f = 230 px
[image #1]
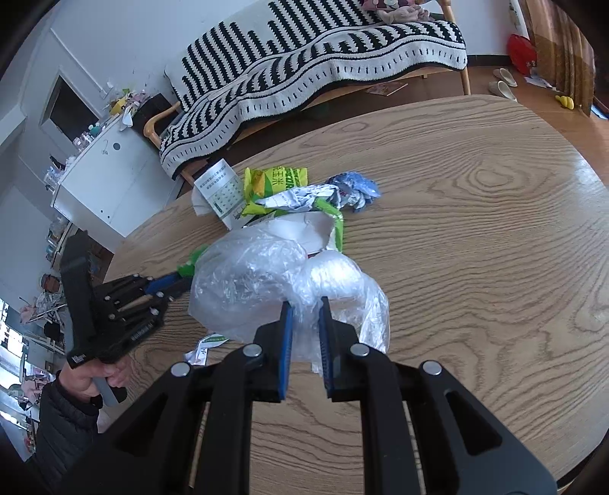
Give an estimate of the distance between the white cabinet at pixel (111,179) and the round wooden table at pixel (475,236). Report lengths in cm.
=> roughly 179.3 cm
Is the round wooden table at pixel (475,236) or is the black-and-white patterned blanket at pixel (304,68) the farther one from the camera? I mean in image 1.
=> the black-and-white patterned blanket
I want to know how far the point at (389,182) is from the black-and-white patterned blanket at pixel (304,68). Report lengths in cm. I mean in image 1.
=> roughly 81.7 cm
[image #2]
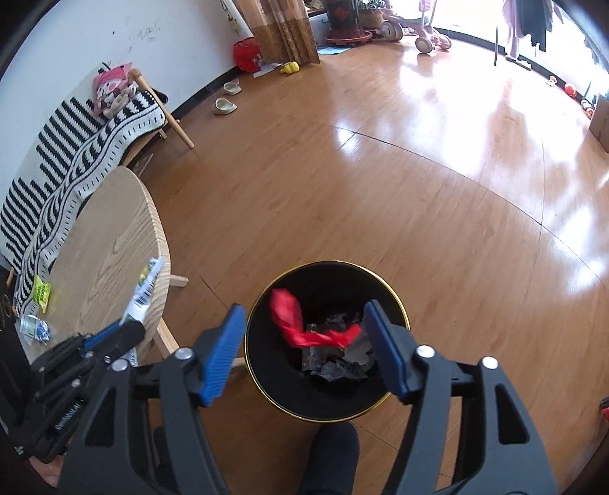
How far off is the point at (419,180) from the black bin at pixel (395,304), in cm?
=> roughly 54.2 cm
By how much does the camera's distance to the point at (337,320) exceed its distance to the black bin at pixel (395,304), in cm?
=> roughly 20.3 cm
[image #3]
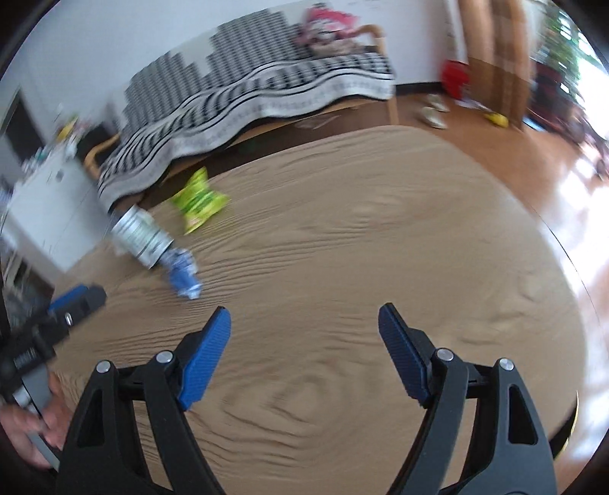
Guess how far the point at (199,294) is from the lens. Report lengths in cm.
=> roughly 25.7 cm
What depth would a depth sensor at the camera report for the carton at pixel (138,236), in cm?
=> roughly 29.3 cm
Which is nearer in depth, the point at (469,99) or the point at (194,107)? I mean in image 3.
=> the point at (194,107)
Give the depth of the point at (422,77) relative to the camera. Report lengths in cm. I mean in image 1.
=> roughly 116.0 cm
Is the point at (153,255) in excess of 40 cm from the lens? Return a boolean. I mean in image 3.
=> false
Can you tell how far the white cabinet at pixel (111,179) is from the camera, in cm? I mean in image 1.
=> roughly 110.6 cm
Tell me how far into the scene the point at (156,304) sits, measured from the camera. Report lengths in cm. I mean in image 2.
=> roughly 18.9 cm
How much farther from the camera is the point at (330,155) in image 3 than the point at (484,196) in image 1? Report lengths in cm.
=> 17.6 cm
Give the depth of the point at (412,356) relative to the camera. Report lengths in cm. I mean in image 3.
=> roughly 7.3 cm
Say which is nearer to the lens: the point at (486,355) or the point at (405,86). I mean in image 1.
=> the point at (486,355)
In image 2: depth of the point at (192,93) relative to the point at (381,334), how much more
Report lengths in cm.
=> roughly 144.9 cm
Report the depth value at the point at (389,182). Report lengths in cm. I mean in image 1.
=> roughly 24.3 cm
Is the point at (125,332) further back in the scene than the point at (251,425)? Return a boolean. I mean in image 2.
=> false
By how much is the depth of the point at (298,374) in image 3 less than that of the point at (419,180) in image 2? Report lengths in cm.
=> 50.1 cm
